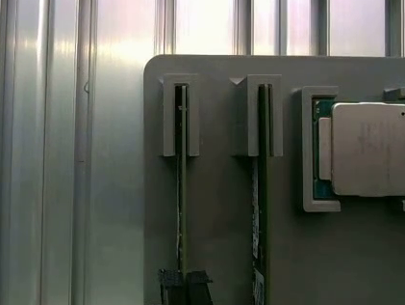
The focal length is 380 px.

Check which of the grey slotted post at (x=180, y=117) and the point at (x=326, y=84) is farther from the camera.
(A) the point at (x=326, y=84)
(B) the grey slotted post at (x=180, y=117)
A
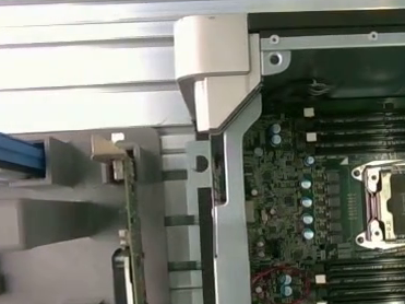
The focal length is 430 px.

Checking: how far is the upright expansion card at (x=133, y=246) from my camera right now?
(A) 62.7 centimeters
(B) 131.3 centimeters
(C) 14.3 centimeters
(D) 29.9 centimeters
D
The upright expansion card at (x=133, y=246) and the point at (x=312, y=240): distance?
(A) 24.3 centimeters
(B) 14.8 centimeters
B
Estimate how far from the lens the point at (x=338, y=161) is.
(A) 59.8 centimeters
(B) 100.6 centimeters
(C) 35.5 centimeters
C
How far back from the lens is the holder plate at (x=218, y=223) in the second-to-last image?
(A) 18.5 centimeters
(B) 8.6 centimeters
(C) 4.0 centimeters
A
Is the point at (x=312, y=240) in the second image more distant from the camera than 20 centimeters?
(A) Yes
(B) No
A
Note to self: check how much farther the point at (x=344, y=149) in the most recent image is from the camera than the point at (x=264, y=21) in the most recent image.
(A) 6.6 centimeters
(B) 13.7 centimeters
B
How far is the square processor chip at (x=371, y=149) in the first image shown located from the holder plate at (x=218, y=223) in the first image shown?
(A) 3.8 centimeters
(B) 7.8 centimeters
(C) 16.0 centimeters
B
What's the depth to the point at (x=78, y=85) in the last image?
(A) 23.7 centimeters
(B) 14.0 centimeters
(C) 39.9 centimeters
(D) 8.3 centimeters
C
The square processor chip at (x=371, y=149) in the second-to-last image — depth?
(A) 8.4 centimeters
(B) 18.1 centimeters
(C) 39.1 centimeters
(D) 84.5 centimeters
B
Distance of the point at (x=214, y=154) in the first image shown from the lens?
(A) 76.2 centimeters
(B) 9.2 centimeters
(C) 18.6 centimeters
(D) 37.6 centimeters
C
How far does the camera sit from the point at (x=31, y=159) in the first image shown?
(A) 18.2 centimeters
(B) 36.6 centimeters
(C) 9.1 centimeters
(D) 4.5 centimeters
A
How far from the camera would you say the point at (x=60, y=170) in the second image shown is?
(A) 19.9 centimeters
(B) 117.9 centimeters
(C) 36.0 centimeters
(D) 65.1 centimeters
C
